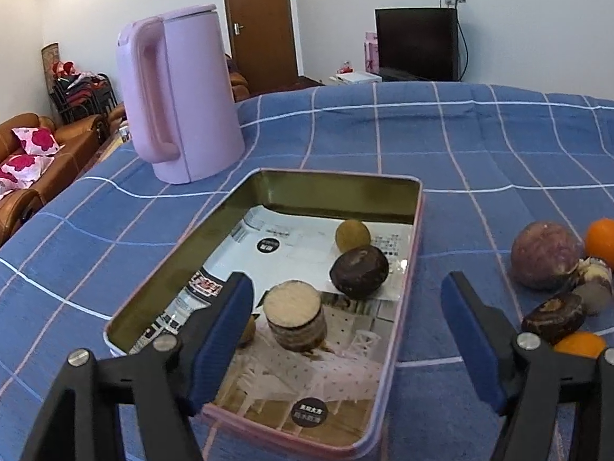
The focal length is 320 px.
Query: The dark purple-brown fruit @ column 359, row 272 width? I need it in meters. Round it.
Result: 0.04
